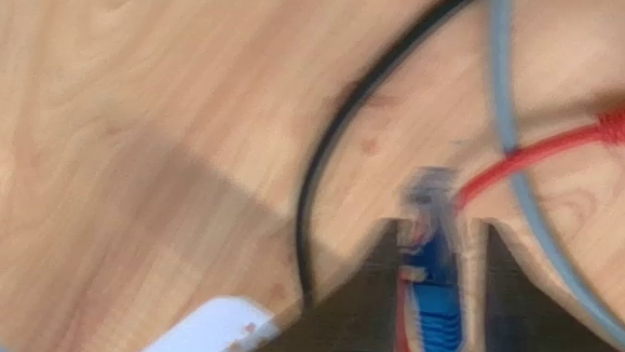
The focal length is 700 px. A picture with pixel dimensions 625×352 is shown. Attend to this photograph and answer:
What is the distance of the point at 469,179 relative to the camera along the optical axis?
0.831 ft

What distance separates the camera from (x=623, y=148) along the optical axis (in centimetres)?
22.2

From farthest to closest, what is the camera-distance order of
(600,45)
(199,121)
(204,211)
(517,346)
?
(204,211) → (199,121) → (600,45) → (517,346)

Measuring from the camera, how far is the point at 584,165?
0.231 meters

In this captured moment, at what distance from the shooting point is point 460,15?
0.218 metres

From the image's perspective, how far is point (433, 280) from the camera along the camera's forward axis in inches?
5.43

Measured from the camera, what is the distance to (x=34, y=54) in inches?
11.68

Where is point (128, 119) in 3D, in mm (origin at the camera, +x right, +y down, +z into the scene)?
(-71, -23, 298)

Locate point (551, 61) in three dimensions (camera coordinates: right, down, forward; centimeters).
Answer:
(7.7, -3.7, 21.5)

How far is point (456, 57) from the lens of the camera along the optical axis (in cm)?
22.8

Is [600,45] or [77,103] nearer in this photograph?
[600,45]

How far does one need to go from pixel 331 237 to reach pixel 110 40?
0.113 metres

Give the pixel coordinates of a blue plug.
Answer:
[437, 282]

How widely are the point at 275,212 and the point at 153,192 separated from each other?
5.6 cm

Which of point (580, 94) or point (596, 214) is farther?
point (596, 214)

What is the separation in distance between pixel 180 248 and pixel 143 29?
0.108 metres

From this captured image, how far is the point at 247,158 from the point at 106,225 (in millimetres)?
92

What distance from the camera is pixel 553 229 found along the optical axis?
0.826 feet
